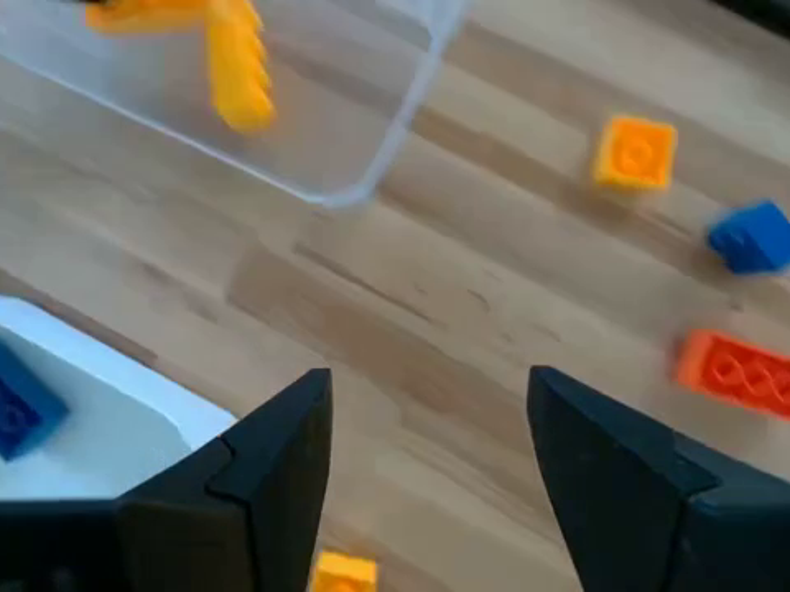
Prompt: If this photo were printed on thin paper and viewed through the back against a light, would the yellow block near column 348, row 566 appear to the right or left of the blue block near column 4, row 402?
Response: left

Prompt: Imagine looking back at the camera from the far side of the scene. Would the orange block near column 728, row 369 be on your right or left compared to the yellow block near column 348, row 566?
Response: left

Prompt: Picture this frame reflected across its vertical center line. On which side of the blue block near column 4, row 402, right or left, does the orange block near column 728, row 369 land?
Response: left

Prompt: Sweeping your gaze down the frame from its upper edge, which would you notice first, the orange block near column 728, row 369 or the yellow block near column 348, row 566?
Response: the orange block

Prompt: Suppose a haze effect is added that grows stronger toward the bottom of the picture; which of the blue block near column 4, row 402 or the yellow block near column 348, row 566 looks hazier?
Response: the yellow block

